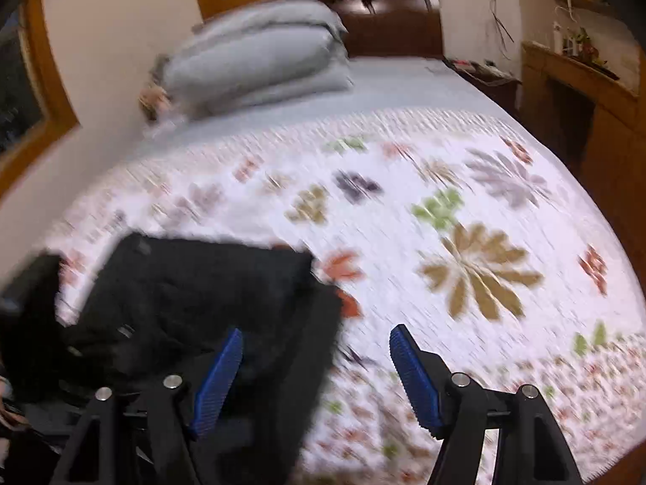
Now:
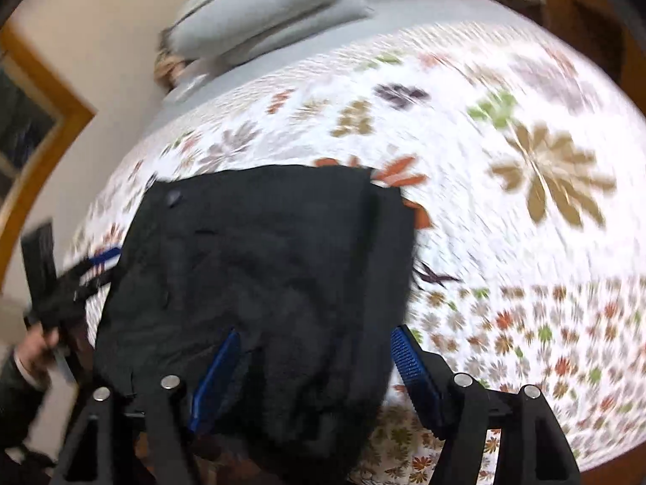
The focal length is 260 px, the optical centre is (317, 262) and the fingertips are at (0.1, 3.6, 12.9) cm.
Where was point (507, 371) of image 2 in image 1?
[415, 437]
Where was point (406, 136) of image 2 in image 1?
[353, 230]
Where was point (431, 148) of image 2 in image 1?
[373, 244]
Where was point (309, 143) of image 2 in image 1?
[266, 221]
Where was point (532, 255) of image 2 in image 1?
[446, 346]
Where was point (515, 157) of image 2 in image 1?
[445, 257]
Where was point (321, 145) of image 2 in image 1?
[276, 226]
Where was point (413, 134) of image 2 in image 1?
[359, 229]
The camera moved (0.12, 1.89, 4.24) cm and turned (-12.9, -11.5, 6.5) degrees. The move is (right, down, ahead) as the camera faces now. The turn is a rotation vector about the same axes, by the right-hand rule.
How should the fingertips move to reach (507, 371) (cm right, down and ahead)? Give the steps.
In image 1: (415, 437)
Lens distortion: too large to triangulate
Estimated depth ~ 12.1 cm
Right of the camera ~ 12.0 cm
Down from the camera ~ 6.9 cm
Offset = (right, down, depth) - fingertips = (12.0, 6.9, 12.1) - (0.1, 3.6, 12.9) = (11.9, 3.3, -0.8) cm
If I closed now, would that point be between the fingertips? no
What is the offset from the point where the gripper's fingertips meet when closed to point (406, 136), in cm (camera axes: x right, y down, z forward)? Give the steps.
In image 1: (353, 230)
Lens distortion: too large to triangulate
Estimated depth ~ 24.4 cm
Right of the camera ~ 9.6 cm
Down from the camera ~ -13.6 cm
Offset = (right, down, depth) - fingertips = (9.6, -13.6, 24.4) - (0.1, 3.6, 12.9) = (9.5, -17.2, 11.5) cm
If I closed now, would that point be between the fingertips? no
